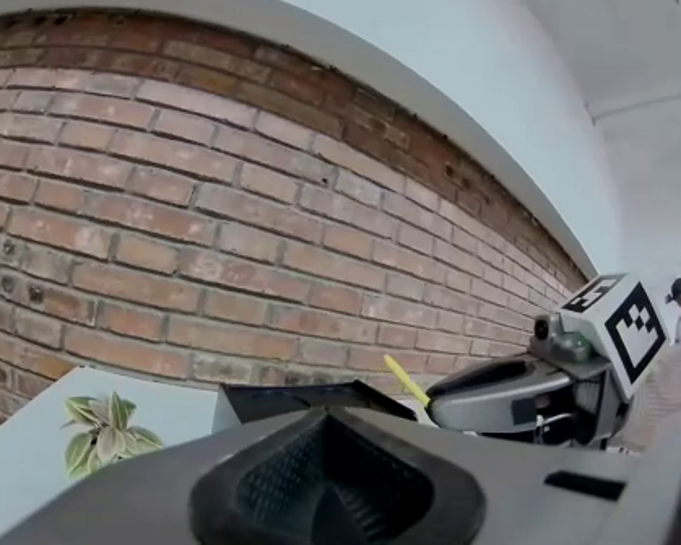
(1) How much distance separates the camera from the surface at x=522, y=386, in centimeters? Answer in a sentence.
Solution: The surface at x=522, y=386 sits 14.1 centimeters from the camera.
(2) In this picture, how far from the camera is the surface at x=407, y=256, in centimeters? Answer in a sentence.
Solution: Measured from the camera, the surface at x=407, y=256 is 57.0 centimeters away.
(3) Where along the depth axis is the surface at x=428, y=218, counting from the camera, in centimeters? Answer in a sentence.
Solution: The surface at x=428, y=218 is at a depth of 60.1 centimeters.
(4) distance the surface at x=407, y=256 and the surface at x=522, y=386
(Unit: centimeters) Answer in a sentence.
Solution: The vector from the surface at x=407, y=256 to the surface at x=522, y=386 has a length of 44.6 centimeters.
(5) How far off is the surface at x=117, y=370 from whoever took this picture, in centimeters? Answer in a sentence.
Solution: The distance between the lens and the surface at x=117, y=370 is 30.7 centimeters.
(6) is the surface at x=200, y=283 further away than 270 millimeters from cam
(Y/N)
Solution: Y
